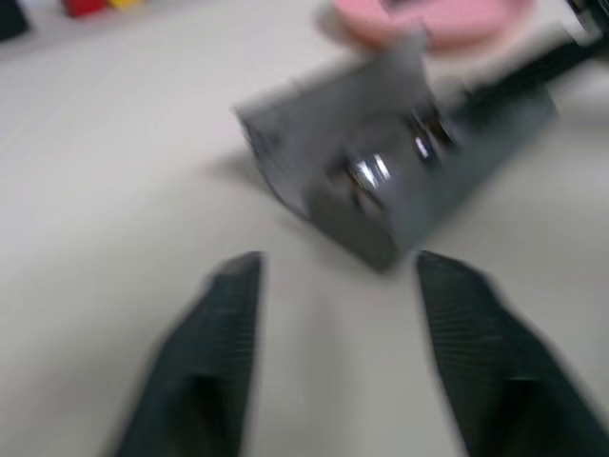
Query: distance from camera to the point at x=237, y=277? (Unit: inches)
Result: 3.1 in
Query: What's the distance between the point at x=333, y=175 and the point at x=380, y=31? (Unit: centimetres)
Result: 19.1 cm
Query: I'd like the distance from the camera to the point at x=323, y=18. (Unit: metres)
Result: 0.394 m
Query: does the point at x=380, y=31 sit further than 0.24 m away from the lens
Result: yes
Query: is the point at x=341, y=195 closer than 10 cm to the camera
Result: no
